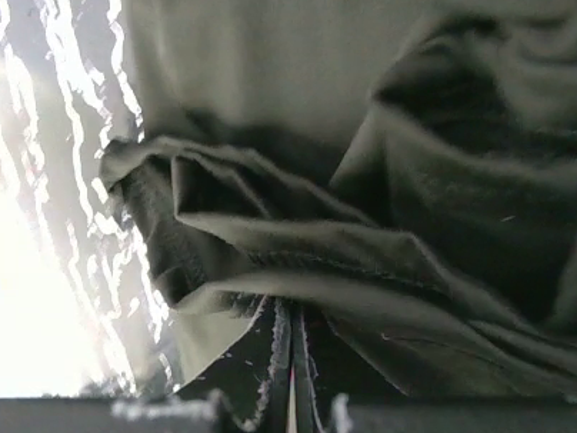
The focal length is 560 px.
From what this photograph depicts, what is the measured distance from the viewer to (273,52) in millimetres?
144

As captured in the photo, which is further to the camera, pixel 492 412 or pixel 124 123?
pixel 124 123

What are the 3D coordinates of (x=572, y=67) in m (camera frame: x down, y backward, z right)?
(-0.023, -0.084, 0.043)

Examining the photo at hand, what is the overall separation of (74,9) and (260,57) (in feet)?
0.346

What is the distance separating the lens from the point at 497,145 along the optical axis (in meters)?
0.102

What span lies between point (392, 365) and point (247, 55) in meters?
0.088

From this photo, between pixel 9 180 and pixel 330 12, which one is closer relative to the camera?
pixel 330 12

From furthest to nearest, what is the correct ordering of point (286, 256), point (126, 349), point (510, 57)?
1. point (126, 349)
2. point (286, 256)
3. point (510, 57)

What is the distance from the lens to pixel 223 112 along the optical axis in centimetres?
16.5

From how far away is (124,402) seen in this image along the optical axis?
0.035 metres

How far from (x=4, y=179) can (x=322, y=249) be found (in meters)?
0.290

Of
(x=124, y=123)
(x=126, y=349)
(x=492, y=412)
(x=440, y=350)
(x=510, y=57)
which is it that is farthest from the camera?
(x=126, y=349)

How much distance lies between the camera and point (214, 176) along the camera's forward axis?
0.552 feet

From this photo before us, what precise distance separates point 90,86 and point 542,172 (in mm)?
190

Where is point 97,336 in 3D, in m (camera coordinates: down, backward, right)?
(0.079, -0.370, -0.126)

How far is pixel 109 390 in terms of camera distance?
408 millimetres

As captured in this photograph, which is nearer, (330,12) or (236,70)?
(330,12)

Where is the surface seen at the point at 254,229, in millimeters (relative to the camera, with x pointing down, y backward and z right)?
(3, -149, -9)

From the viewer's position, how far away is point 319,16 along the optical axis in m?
0.130

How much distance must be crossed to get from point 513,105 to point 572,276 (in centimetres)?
3.2

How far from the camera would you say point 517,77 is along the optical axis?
0.092 m

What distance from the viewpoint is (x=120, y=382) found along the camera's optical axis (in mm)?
379
